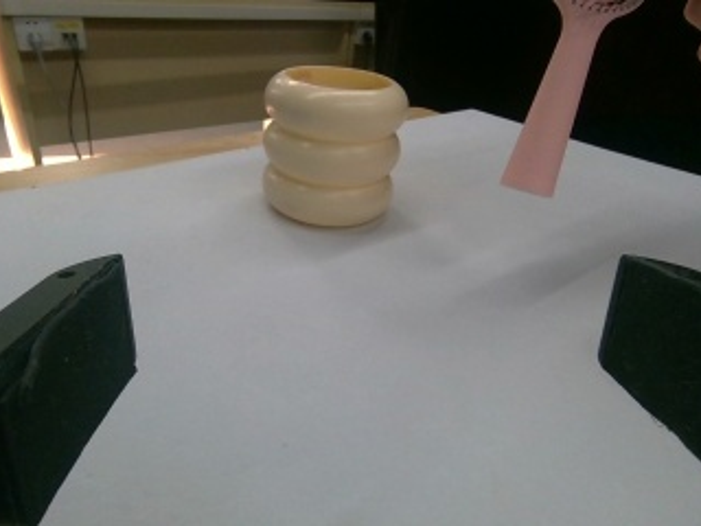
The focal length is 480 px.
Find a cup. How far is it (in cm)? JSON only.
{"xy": [329, 143], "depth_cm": 32.3}
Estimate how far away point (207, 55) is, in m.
1.563
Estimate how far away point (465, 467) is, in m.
0.191
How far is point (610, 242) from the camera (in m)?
0.374
